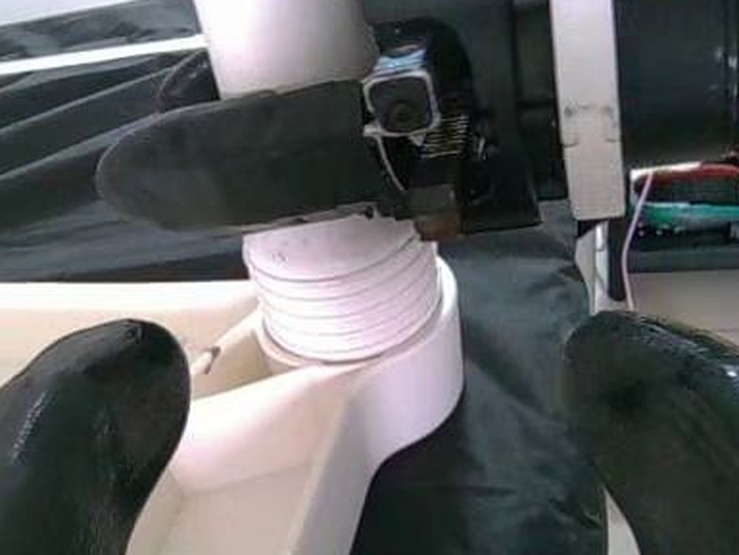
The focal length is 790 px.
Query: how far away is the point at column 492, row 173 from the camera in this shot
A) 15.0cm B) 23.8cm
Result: A)
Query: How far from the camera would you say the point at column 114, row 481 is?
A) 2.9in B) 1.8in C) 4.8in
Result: A)
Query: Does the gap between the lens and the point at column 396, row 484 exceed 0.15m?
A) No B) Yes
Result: B)
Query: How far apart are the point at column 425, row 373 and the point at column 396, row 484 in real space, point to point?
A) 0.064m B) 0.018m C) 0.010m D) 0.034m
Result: D)
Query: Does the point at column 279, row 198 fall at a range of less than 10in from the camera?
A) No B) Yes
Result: B)
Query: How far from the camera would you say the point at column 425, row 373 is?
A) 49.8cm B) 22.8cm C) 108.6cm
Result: B)
